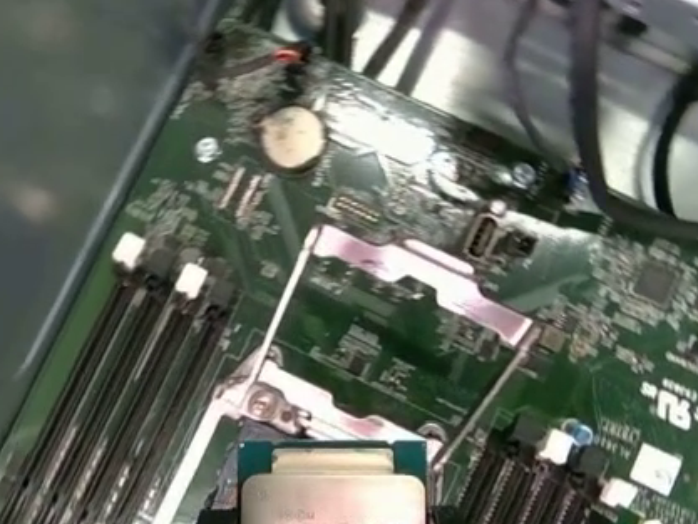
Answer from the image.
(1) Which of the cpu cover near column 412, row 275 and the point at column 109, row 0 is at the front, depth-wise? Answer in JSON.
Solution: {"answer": "point at column 109, row 0"}
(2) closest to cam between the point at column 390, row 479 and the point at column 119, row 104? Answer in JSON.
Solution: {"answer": "point at column 390, row 479"}
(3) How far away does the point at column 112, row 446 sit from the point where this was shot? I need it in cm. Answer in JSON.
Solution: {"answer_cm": 19.5}
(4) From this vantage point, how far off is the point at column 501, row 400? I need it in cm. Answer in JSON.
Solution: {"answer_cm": 20.9}
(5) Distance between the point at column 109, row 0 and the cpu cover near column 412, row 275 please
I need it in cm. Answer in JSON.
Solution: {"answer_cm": 11.6}
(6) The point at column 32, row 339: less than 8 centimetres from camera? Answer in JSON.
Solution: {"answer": false}
